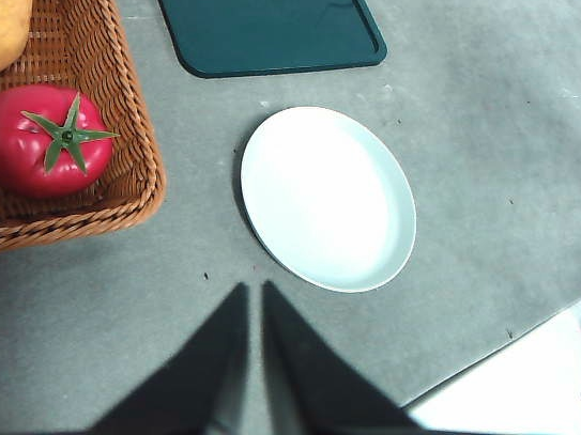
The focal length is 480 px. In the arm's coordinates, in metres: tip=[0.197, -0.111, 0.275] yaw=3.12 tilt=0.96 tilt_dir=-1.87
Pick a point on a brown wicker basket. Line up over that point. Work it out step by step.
Brown wicker basket: pixel (124, 99)
Going straight down, the gripper lands at: (122, 412)
Error right in the picture ≈ -0.036 m
Error up in the picture ≈ 0.203 m
Picture right, in the arm's axes = (cos(yaw), sin(yaw)) = (cos(3.12), sin(3.12)) = (-1.000, 0.022)
Picture up, in the arm's axes = (-sin(yaw), cos(yaw)) = (-0.022, -1.000)
Move = error right × picture right + error up × picture up = -0.036 × (-1.000, 0.022) + 0.203 × (-0.022, -1.000) = (0.032, -0.204) m
New position = tip + move = (0.197, -0.111) + (0.032, -0.204) = (0.229, -0.315) m
Distance to move = √(0.032² + (-0.204)²) = 0.206 m
Already lined up (within 0.02 m)? 0.206 ≥ 0.02, so no
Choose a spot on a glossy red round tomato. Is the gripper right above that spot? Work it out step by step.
Glossy red round tomato: pixel (43, 140)
Going straight down, the gripper lands at: (122, 412)
Error right in the picture ≈ -0.080 m
Error up in the picture ≈ 0.141 m
Picture right, in the arm's axes = (cos(yaw), sin(yaw)) = (cos(3.12), sin(3.12)) = (-1.000, 0.022)
Picture up, in the arm's axes = (-sin(yaw), cos(yaw)) = (-0.022, -1.000)
Move = error right × picture right + error up × picture up = -0.080 × (-1.000, 0.022) + 0.141 × (-0.022, -1.000) = (0.077, -0.143) m
New position = tip + move = (0.197, -0.111) + (0.077, -0.143) = (0.274, -0.254) m
Distance to move = √(0.077² + (-0.143)²) = 0.162 m
Lined up (within 0.02 m)? 0.162 ≥ 0.02, so no
